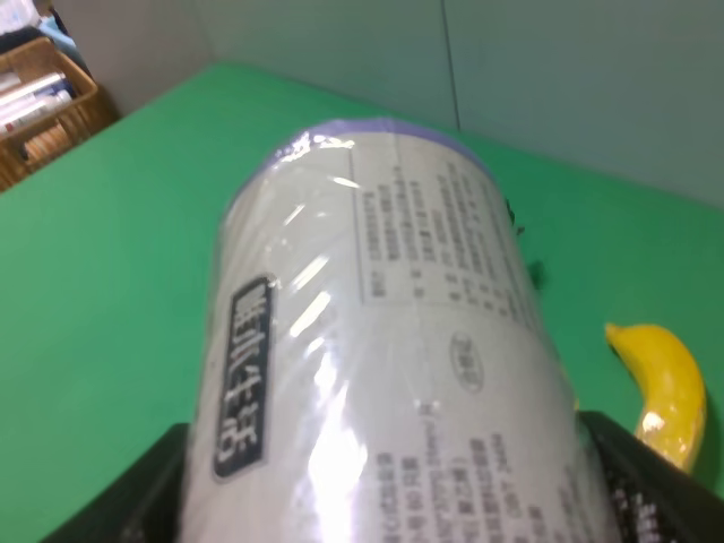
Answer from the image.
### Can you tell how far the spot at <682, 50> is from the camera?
480 mm

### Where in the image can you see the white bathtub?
Not found

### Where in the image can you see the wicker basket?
<45, 96>

